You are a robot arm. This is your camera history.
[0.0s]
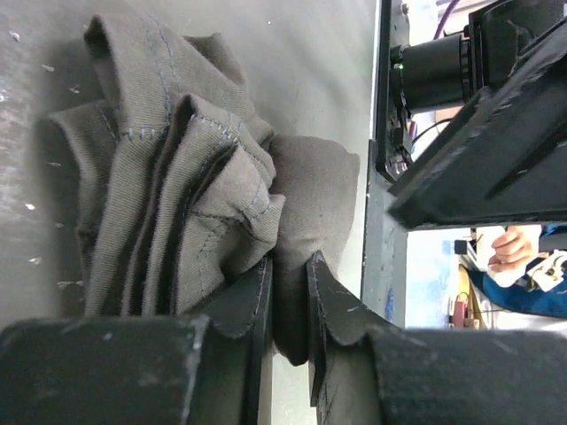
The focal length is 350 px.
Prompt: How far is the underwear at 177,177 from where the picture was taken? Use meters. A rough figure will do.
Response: 0.09

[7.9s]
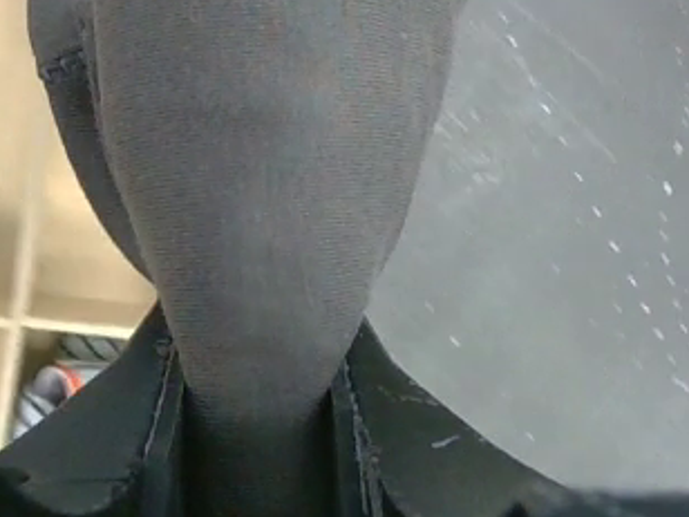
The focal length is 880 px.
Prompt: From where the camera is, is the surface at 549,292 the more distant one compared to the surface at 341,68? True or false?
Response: True

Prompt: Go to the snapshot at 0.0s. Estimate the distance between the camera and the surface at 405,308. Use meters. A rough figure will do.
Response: 0.36

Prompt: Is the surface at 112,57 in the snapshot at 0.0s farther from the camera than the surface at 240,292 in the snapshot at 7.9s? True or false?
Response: False

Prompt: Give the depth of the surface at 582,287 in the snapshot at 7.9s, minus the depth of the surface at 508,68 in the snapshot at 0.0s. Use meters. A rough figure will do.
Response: 0.08

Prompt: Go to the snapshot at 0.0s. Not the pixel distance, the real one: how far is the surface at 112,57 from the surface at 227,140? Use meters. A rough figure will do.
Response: 0.03

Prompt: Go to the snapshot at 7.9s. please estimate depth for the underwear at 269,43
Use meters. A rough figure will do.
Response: 0.10

